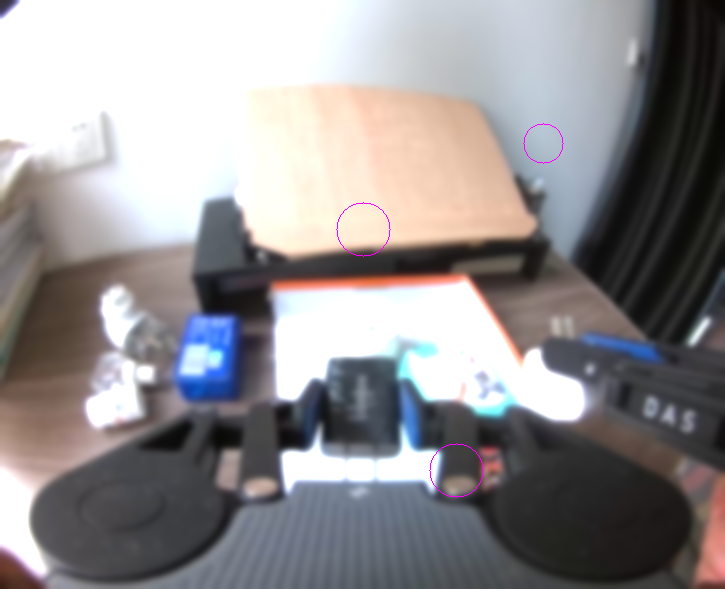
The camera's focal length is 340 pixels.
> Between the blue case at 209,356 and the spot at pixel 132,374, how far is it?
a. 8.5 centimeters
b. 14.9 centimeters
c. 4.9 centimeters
a.
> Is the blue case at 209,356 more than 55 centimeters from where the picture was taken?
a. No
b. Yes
a.
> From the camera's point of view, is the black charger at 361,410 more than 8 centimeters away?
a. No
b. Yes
b.
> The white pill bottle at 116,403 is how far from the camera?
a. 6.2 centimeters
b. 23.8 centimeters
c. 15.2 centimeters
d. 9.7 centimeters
b.
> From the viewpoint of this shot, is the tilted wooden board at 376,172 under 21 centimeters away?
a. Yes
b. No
b.
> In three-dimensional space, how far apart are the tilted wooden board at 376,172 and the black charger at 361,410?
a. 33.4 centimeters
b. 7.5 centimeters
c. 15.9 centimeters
a.
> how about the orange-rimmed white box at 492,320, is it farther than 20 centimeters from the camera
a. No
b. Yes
b.
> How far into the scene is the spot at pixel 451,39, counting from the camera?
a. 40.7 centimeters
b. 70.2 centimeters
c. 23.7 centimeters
a.
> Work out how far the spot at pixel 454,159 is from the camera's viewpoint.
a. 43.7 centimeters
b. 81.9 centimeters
a.
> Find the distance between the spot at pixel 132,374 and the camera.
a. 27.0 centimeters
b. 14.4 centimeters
a.
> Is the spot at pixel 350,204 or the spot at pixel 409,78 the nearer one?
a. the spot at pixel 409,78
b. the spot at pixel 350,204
b.
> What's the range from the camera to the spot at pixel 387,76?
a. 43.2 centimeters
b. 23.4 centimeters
a.
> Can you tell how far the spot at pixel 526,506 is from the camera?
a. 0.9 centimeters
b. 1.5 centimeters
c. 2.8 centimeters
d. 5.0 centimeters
d.
